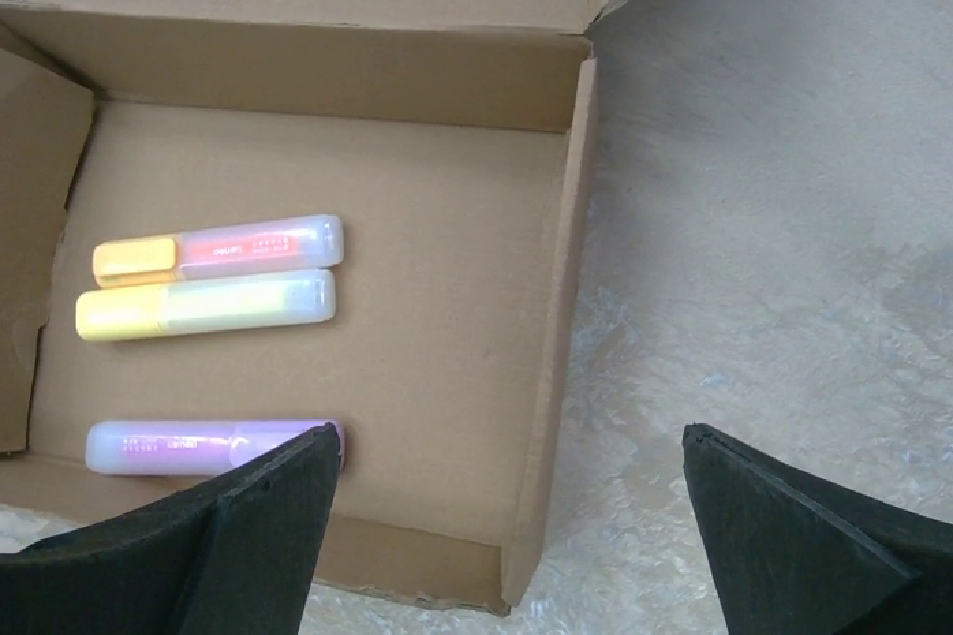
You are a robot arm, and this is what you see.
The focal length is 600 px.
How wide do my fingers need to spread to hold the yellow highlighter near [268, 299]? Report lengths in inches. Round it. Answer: Somewhere near 1 in.
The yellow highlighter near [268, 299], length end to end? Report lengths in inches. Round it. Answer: It comes to about 5 in.
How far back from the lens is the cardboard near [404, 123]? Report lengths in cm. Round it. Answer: Depth: 27 cm.
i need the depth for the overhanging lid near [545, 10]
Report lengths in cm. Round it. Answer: It's about 21 cm away.
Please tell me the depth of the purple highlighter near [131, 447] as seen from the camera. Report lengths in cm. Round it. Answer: Roughly 25 cm from the viewpoint.
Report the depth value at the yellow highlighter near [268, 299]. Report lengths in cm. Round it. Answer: The depth is 25 cm.
